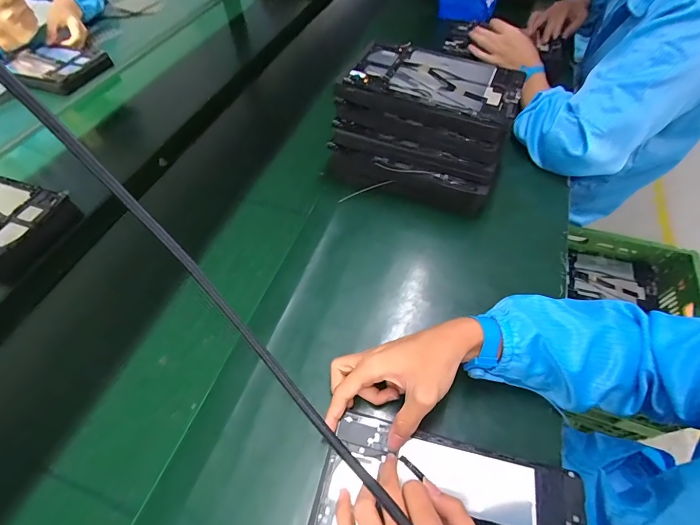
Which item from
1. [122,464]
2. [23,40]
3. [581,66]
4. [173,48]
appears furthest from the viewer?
[173,48]

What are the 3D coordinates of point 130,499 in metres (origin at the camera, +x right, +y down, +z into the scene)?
(-0.230, 0.248, 0.376)

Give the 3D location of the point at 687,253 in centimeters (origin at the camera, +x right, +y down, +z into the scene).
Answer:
(76.8, -2.2, 81.9)

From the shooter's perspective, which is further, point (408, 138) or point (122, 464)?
point (408, 138)

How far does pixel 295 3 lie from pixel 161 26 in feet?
1.409

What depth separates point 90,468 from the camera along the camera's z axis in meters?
0.393

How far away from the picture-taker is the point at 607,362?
0.371 metres

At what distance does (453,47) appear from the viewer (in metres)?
0.763

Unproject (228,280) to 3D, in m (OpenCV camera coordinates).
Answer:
(-0.187, 0.028, 0.551)

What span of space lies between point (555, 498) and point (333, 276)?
0.342 metres

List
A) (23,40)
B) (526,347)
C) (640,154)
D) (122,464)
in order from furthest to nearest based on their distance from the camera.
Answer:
(23,40), (640,154), (122,464), (526,347)

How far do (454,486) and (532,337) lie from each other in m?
0.507

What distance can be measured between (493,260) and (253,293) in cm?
35.4

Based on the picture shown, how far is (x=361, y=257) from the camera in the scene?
52.8 cm

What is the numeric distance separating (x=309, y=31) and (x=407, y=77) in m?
0.442

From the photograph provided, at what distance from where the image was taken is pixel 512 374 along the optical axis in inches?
14.92

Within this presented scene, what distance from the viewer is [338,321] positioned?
466 millimetres

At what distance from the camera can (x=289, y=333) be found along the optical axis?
0.442 m

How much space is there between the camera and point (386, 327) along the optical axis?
18.48 inches

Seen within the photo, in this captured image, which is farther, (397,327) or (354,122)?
(354,122)

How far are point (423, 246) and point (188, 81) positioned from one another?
1.170 m

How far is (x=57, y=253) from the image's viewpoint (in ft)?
1.880

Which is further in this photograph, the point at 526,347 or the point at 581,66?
the point at 581,66
